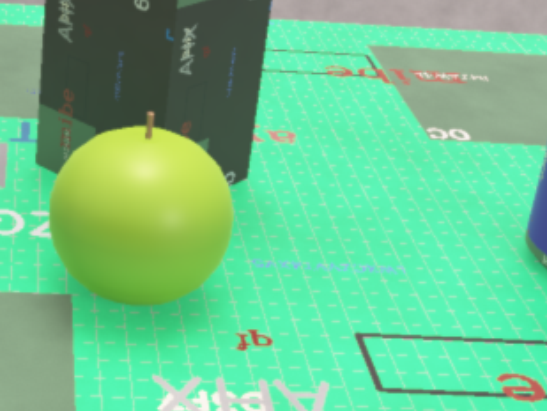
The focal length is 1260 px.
<question>whats closer to the camera the point at (94,243) or the point at (209,82)</question>
<answer>the point at (94,243)</answer>
<question>Which one's nearer, the point at (153,167) or the point at (285,123)?</question>
<answer>the point at (153,167)</answer>
<question>Of the point at (87,0) and the point at (167,266), which lies nearer to the camera?</question>
<answer>the point at (167,266)</answer>
<question>How far apart, point to point, are the point at (27,213) and the point at (94,243)? Round it.</question>
<answer>approximately 10 centimeters</answer>
<question>The point at (285,123) is how far from the point at (209,82)? Round it.</question>
<answer>approximately 13 centimeters</answer>
<question>The point at (27,213) is how far from the camera? Round it.</question>
<answer>approximately 54 centimeters</answer>
<question>Distance of the point at (153,167) relative to the point at (87,0)? Round it.</question>
<answer>approximately 11 centimeters</answer>
